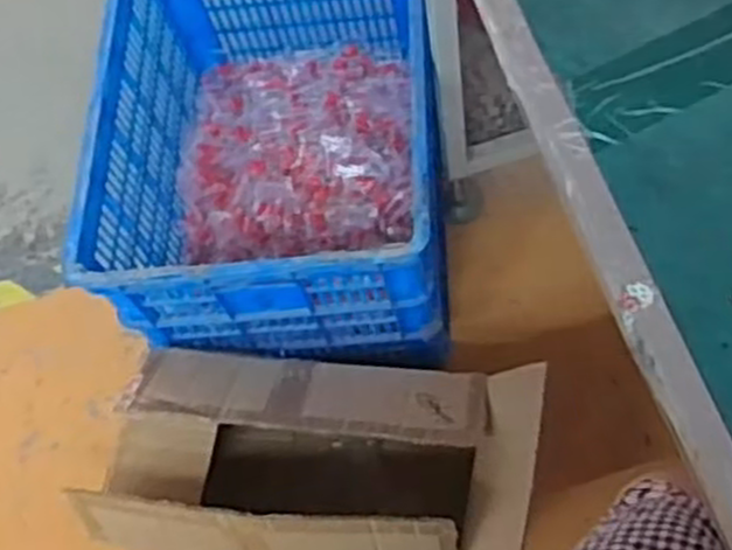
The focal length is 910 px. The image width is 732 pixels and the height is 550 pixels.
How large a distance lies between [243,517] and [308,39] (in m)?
0.913

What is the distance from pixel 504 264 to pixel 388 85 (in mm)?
405

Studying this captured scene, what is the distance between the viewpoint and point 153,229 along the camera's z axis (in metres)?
1.378

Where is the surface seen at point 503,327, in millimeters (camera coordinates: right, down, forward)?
(210, 80, 1380)

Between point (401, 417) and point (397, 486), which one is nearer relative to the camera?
point (401, 417)

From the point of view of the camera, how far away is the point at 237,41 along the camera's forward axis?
1.640 m

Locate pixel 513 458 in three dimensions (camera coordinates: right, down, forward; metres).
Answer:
(0.169, 0.211, 1.042)

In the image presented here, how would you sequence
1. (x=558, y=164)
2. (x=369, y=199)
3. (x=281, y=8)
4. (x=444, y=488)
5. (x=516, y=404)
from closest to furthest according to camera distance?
(x=558, y=164), (x=516, y=404), (x=444, y=488), (x=369, y=199), (x=281, y=8)

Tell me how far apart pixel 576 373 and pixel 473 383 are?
8.62 inches

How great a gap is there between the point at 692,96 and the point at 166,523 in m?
0.758

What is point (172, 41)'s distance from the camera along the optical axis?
5.087ft

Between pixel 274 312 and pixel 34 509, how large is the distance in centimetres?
50.7

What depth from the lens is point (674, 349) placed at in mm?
513

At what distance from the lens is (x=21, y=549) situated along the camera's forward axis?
1.361 m

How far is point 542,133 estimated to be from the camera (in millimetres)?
601

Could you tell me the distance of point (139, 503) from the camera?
1.052 m

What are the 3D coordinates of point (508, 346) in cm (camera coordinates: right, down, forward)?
(21.7, 10.8, 137.6)

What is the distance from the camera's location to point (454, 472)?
1263 mm

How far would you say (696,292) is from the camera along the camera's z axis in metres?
0.531

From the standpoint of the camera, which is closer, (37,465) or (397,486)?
(397,486)

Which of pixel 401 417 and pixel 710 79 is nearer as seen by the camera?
pixel 710 79

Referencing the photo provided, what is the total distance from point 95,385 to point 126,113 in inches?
17.48

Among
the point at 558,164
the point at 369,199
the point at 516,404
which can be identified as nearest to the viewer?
the point at 558,164
